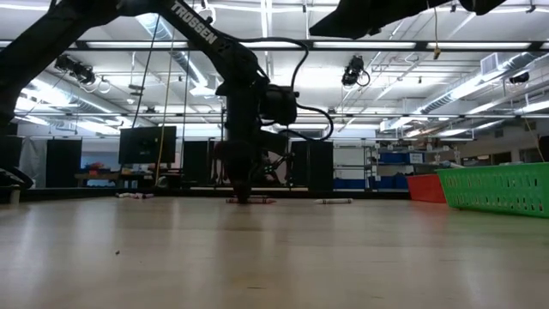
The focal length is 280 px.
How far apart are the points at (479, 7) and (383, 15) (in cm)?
10.4
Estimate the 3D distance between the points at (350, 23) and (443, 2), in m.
0.126
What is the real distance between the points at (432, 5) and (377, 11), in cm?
6.6
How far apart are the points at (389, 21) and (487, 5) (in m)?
0.121
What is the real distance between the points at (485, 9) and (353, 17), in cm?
19.2
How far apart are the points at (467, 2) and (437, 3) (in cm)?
5.7
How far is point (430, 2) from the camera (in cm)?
34.1
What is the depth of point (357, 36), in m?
0.328
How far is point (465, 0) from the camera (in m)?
0.366
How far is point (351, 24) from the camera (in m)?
0.324
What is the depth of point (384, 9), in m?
0.360
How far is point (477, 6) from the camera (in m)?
0.326
